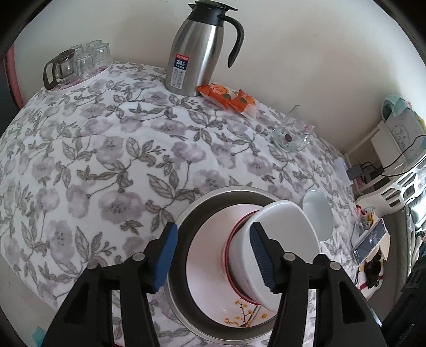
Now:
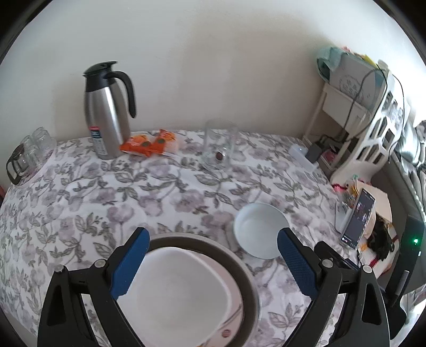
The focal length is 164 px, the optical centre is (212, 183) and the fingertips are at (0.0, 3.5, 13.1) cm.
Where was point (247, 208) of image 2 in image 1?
[311, 193]
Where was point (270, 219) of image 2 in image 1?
[322, 210]
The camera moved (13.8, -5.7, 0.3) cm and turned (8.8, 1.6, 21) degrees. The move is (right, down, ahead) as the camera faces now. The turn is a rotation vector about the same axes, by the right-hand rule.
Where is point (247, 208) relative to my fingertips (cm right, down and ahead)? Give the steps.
Match in image 1: (311, 193)
Lens distortion: too large to triangulate
Depth by eye ≈ 30.9 cm
Right of the camera ≈ 6.7 cm
Down from the camera ≈ 4.9 cm
From the fingertips = (right, down, depth) - fingertips = (6.7, 4.9, 30.9) - (0.0, 3.5, 13.1) = (6.7, 1.4, 17.8) cm
Would closing now pinch that exact spot? no
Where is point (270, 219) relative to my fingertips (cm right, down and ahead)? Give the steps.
Match in image 1: (322, 210)
Lens distortion: too large to triangulate
Depth by eye ≈ 31.2 cm
Right of the camera ≈ 11.9 cm
Down from the camera ≈ 7.3 cm
From the fingertips = (right, down, depth) - fingertips = (11.9, 7.3, 31.2) - (0.0, 3.5, 13.1) = (11.9, 3.8, 18.1) cm
Would closing now pinch that exact spot? no
